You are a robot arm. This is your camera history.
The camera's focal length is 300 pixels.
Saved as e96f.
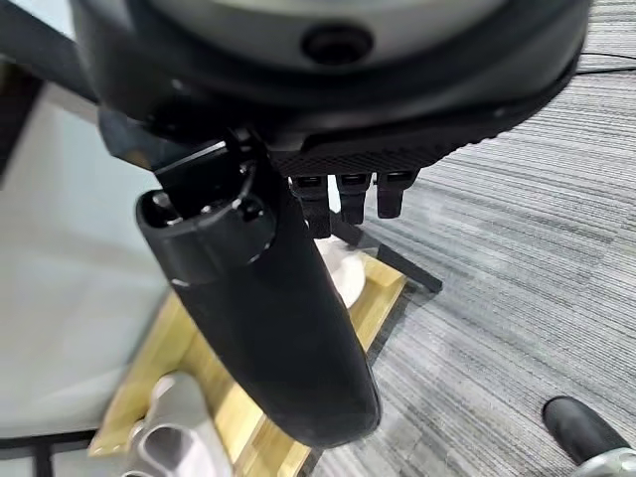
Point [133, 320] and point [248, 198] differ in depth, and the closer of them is point [248, 198].
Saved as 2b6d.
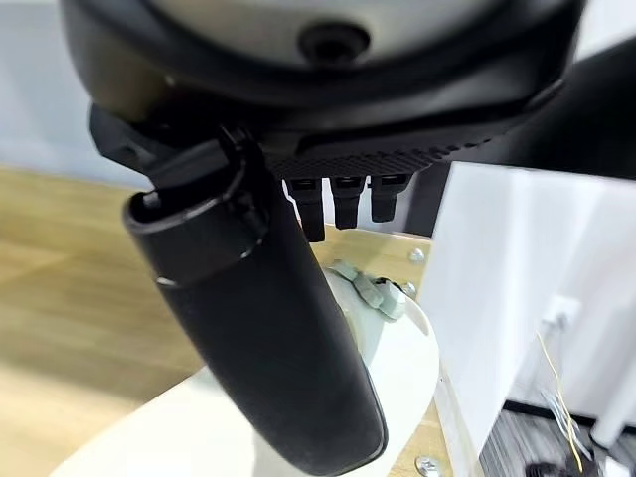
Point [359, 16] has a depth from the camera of 1.6 inches.
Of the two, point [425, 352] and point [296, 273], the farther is point [425, 352].
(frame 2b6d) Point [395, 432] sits 5.6 inches from the camera.
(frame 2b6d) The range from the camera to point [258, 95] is 1.8 inches.
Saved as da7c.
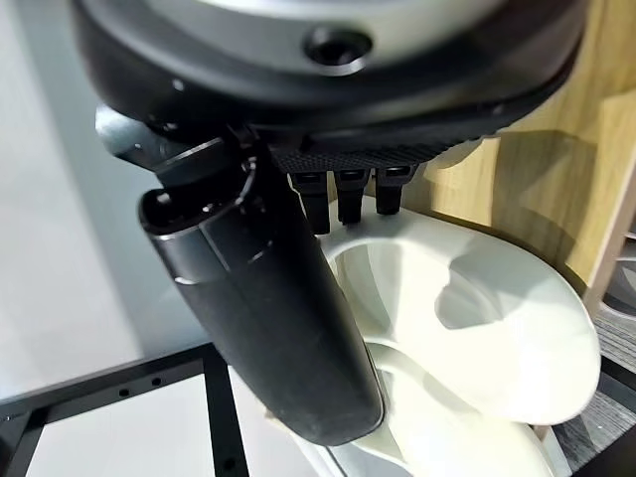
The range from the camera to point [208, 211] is 2.2 inches.
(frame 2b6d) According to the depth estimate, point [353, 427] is 3.4 inches from the camera.
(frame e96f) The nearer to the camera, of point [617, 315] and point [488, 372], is point [617, 315].
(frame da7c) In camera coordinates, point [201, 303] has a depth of 2.5 inches.
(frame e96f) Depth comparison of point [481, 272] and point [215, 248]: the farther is point [481, 272].
